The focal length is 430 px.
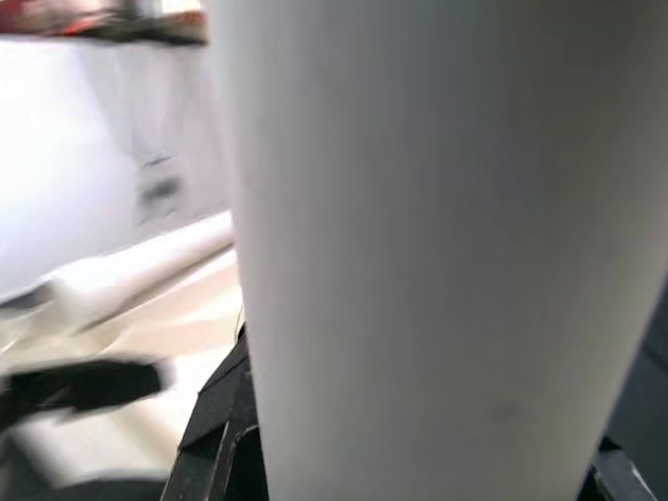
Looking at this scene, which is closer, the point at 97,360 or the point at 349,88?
the point at 349,88

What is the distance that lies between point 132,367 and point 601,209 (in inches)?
8.19

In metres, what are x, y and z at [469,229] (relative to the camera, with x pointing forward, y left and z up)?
(0.042, -0.013, 0.002)

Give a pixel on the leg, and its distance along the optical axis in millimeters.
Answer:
(421, 254), 43 millimeters

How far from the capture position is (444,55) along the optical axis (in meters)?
0.04

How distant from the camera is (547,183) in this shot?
0.04m

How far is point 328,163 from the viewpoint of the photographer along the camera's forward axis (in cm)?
4.3

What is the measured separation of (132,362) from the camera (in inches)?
7.97

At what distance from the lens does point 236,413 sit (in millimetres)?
64

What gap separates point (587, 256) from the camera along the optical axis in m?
0.04

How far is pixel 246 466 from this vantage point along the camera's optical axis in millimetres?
61

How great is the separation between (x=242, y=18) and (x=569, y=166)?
3.4 centimetres

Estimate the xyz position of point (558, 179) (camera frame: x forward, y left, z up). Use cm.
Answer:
(4.0, -2.1, 0.7)

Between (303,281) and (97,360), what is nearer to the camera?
(303,281)

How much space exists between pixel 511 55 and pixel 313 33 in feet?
0.06

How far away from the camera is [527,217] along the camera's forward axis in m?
0.04

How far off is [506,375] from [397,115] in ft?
0.10
